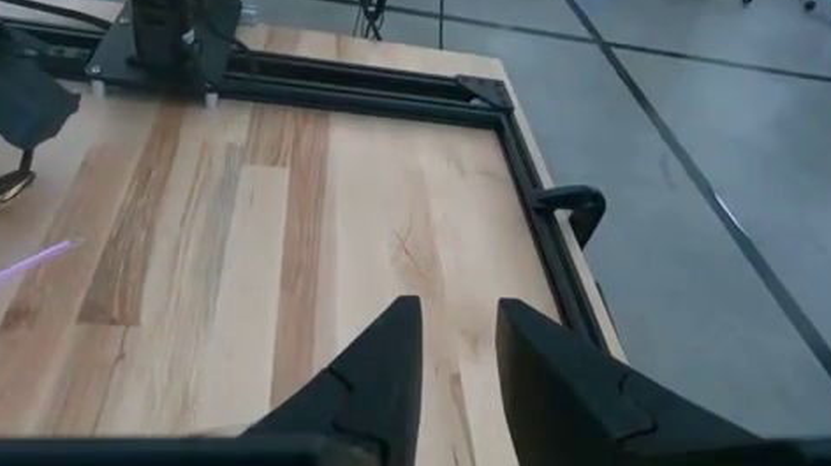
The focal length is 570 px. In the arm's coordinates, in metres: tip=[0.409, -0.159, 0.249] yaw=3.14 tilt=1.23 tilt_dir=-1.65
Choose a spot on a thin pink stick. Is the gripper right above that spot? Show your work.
Thin pink stick: pixel (4, 278)
Where the gripper would land: below the picture
Offset right in the picture ≈ -0.240 m
Offset up in the picture ≈ 0.203 m
Picture right, in the arm's axes = (cos(yaw), sin(yaw)) = (cos(3.14), sin(3.14)) = (-1.000, 0.002)
Picture up, in the arm's axes = (-sin(yaw), cos(yaw)) = (-0.002, -1.000)
Move = offset right × picture right + offset up × picture up = -0.240 × (-1.000, 0.002) + 0.203 × (-0.002, -1.000) = (0.240, -0.203) m
Goal = tip + move = (0.409, -0.159) + (0.240, -0.203) = (0.649, -0.362) m
Length of the move = √(0.240² + (-0.203)²) = 0.314 m
Lined up (within 0.02 m)? 0.314 ≥ 0.02, so no
